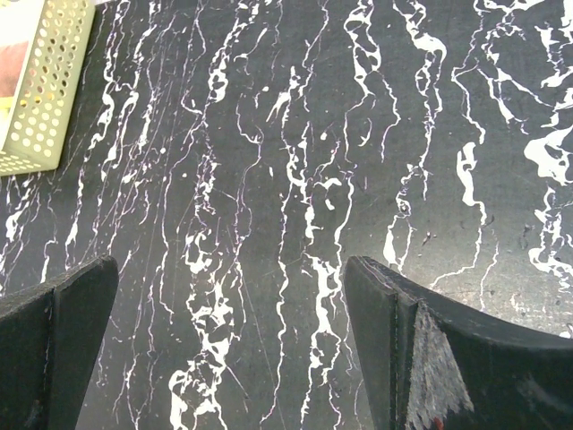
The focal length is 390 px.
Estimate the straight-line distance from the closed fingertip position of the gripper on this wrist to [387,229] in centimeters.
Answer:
20.5

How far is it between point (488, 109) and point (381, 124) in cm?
8.2

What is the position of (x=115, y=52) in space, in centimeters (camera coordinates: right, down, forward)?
(-23.8, -22.6, 51.9)

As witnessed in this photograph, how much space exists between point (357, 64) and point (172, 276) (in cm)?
27.5

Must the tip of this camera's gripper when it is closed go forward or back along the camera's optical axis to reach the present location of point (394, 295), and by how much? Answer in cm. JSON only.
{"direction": "back", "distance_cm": 4.3}

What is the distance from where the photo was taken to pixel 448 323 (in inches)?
3.23

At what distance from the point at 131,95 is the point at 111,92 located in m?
0.039

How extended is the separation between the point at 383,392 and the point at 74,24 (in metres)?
0.629

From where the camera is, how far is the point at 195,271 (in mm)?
377

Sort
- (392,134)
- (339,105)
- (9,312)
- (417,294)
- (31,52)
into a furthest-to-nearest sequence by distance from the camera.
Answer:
(31,52) → (339,105) → (392,134) → (417,294) → (9,312)

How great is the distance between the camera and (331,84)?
38.2 cm

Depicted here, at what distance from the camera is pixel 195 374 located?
1.139 feet

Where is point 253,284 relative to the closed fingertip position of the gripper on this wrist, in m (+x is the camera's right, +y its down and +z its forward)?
(-0.008, 0.045, 0.205)

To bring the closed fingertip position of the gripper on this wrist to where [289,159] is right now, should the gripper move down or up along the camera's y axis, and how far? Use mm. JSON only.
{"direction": "up", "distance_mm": 71}

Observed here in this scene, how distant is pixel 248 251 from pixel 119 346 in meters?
0.171

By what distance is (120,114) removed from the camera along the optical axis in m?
0.480

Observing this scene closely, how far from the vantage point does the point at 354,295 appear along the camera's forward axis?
0.459 feet

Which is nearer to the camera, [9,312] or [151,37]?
[9,312]

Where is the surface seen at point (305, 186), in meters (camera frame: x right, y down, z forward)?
(0.017, -0.026, 0.361)

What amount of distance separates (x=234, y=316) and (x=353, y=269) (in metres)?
0.232

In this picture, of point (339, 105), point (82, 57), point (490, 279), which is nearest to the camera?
point (490, 279)

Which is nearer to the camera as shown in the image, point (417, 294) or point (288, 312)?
point (417, 294)

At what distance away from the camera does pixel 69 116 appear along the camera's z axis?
51.6 cm

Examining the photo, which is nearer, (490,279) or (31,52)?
(490,279)

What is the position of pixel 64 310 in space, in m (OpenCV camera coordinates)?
(-0.060, 0.026, 0.099)

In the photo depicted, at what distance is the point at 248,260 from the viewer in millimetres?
361

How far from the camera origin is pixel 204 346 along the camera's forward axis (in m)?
0.352
